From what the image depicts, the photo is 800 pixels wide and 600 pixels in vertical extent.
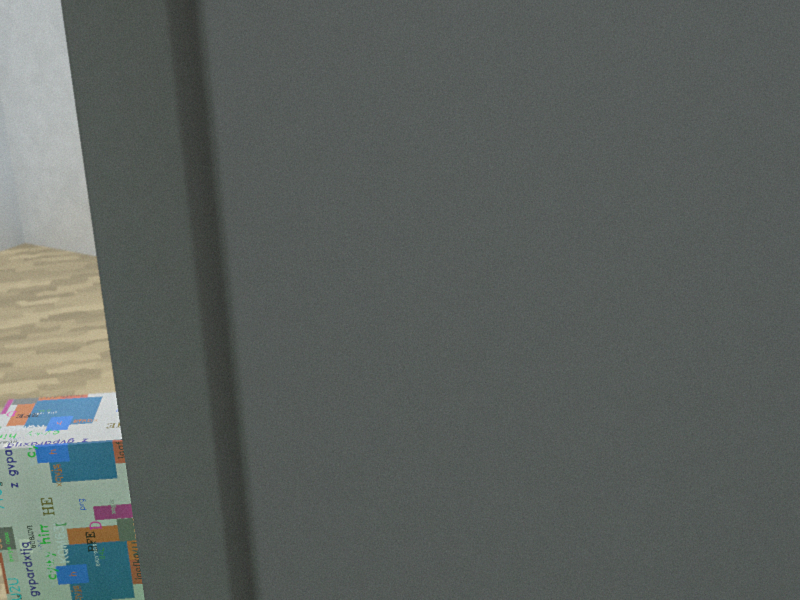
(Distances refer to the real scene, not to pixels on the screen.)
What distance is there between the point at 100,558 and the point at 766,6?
0.58 metres

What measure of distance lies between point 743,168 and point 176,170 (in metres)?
0.08

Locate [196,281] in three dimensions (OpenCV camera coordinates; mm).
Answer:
(-26, -2, 143)

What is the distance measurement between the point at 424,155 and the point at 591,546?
2.66 inches

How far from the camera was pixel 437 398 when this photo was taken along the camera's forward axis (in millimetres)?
155

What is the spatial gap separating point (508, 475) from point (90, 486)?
52.2cm

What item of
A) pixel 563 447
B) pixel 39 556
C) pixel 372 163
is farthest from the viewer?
pixel 39 556

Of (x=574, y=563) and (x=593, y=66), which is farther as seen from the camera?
(x=574, y=563)

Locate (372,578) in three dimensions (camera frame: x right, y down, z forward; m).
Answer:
(-0.004, 0.039, 0.161)

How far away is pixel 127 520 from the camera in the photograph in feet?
2.14

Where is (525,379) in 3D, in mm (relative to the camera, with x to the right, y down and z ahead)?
(17, 11, 158)

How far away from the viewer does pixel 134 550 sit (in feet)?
2.16

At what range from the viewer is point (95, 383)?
3.41 meters

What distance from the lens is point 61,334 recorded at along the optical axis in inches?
149.09

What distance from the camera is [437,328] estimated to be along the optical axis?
15.1 cm

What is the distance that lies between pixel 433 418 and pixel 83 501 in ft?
1.75

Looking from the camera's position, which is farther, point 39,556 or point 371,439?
point 39,556

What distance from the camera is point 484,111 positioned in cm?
14.3

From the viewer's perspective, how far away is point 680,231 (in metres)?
0.16

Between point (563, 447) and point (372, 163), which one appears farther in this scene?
point (563, 447)

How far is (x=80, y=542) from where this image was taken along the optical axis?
65.4cm

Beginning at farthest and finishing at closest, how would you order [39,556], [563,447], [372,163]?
1. [39,556]
2. [563,447]
3. [372,163]
